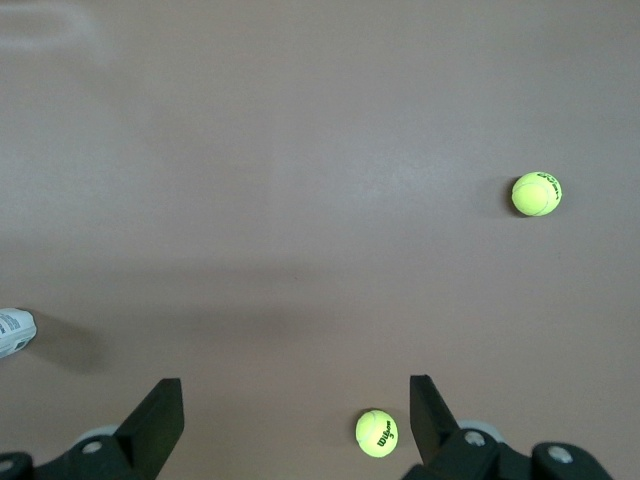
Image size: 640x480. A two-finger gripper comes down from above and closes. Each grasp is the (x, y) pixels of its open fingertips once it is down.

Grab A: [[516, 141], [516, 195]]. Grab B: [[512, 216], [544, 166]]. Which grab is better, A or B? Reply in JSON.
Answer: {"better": "B", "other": "finger_hits_object"}

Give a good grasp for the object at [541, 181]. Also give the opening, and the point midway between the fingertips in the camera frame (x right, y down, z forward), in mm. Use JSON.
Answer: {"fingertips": [[532, 167], [533, 222]], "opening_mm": 84, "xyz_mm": [324, -72, 592]}

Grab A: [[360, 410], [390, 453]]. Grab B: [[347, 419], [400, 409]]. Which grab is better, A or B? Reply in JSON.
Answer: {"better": "A", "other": "slips"}

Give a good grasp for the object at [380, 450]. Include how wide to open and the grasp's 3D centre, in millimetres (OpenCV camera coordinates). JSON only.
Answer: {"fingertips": [[350, 434], [402, 426]], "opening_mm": 86, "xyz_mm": [88, 308, 627]}

